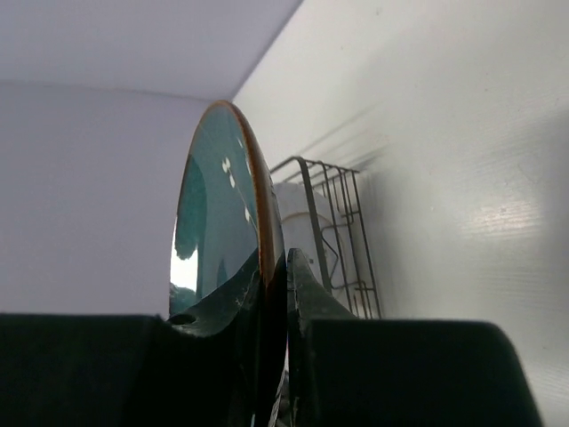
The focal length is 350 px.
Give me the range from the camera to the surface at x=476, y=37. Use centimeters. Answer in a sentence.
The camera is separated from the surface at x=476, y=37 by 34.3 cm.
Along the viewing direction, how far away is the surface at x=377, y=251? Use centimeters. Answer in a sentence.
The z-distance from the camera to the surface at x=377, y=251 is 48.3 cm.
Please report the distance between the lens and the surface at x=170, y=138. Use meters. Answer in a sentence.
Seen from the camera, the surface at x=170, y=138 lies at a depth of 0.937 m.
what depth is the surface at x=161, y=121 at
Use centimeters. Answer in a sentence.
Measured from the camera, the surface at x=161, y=121 is 93.4 cm away.
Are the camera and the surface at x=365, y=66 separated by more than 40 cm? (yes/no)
yes
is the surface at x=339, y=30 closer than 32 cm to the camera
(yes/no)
no
